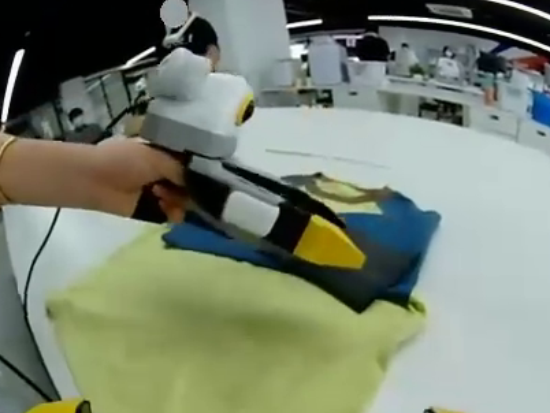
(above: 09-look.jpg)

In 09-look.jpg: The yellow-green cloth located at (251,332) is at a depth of 22 centimetres.
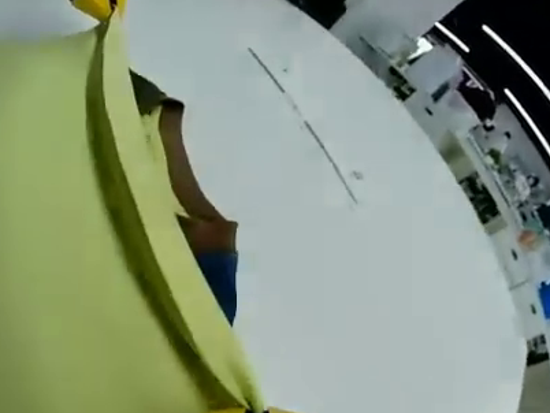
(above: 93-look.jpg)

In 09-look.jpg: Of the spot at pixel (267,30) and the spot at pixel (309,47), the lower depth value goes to the spot at pixel (309,47).
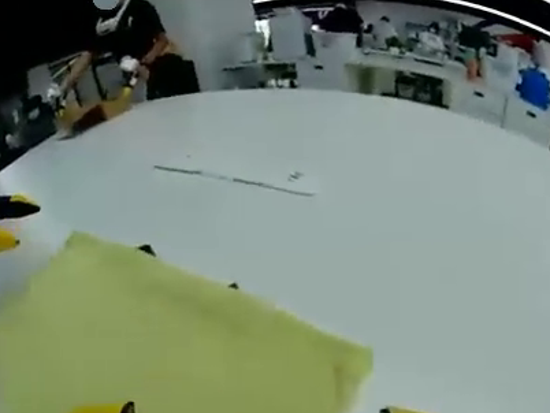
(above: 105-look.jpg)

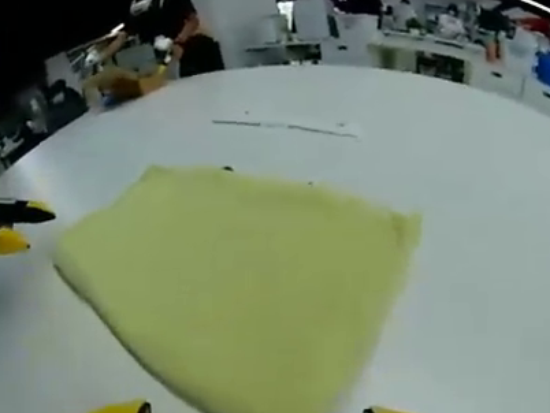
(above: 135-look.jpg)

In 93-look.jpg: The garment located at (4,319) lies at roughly 8 centimetres from the camera.
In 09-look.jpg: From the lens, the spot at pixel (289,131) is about 82 centimetres away.
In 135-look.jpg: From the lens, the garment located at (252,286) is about 21 centimetres away.
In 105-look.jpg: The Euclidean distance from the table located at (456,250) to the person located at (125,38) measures 159 centimetres.
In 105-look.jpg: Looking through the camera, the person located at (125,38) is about 116 centimetres away.
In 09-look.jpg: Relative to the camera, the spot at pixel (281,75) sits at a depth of 265 centimetres.
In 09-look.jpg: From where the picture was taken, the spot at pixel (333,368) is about 18 centimetres away.
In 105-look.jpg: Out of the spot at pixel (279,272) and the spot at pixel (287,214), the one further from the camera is the spot at pixel (287,214).
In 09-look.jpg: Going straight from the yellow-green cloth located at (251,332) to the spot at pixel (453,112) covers 504 centimetres.
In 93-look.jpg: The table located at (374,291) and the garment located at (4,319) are 25 centimetres apart.
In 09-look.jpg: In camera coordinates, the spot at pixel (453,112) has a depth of 394 centimetres.
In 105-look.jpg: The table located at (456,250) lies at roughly 24 centimetres from the camera.
